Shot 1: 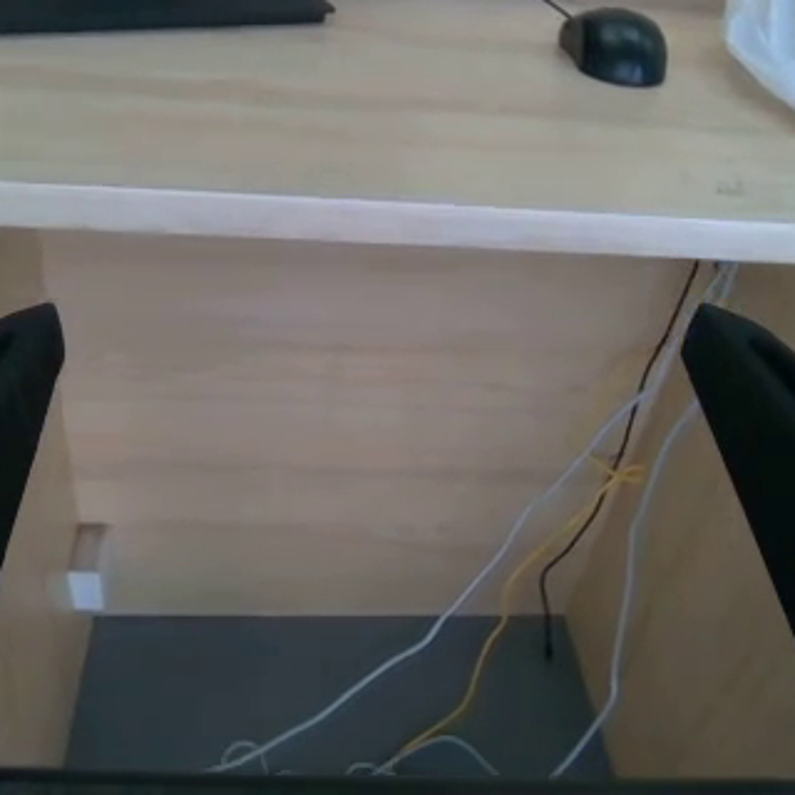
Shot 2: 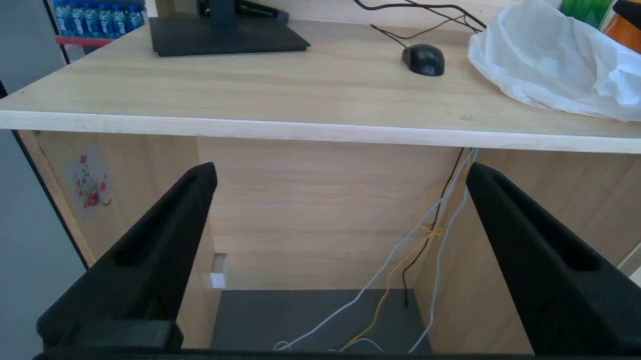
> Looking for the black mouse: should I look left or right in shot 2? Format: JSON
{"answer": "right"}
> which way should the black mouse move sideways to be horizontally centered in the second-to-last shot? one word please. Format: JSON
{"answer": "left"}
